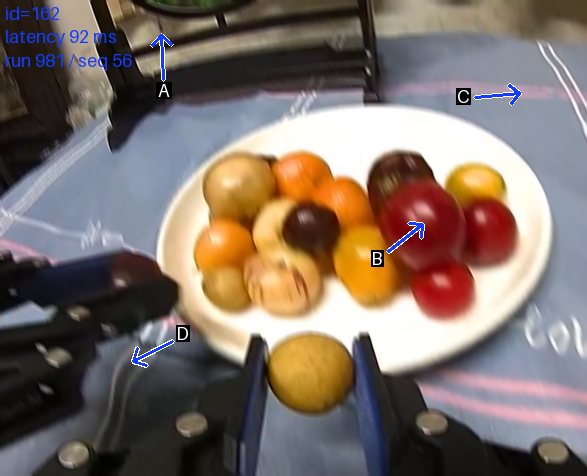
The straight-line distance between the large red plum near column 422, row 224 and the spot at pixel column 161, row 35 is 1.314m.
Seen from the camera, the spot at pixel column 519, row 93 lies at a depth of 0.350m.
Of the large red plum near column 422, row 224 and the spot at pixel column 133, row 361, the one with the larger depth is the spot at pixel column 133, row 361.
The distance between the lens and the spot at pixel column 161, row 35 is 1.185m.
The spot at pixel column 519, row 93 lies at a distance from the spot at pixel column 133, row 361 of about 0.420m.
